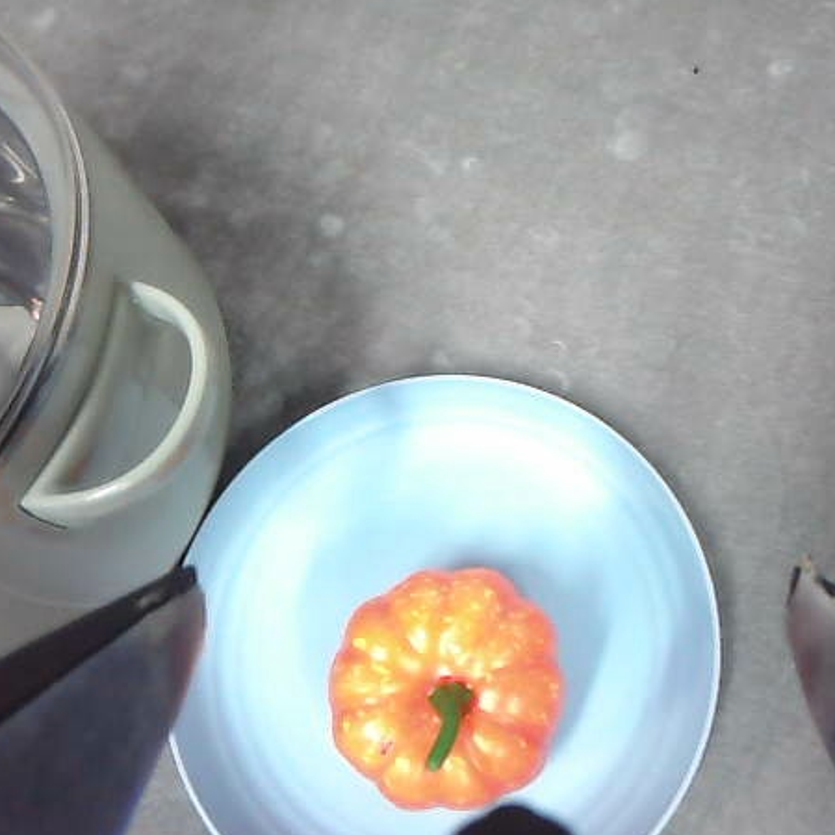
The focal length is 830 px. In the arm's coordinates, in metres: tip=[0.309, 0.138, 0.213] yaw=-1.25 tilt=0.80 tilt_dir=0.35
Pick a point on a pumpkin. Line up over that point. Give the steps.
Pumpkin: at (448, 685)
Spot straight below the gripper: (506, 700)
Offset right in the picture ≈ -0.018 m
Offset up in the picture ≈ 0.004 m
Picture right, in the arm's axes = (cos(yaw), sin(yaw)) = (cos(-1.25), sin(-1.25)) = (0.315, -0.949)
Picture up, in the arm's axes = (-sin(yaw), cos(yaw)) = (0.949, 0.315)
Move = offset right × picture right + offset up × picture up = -0.018 × (0.315, -0.949) + 0.004 × (0.949, 0.315) = (-0.002, 0.018) m
Target = tip + move = (0.309, 0.138) + (-0.002, 0.018) = (0.307, 0.156) m
Distance to move = √((-0.002)² + 0.018²) = 0.018 m
Lined up already (within 0.02 m)? 0.018 < 0.02, so yes
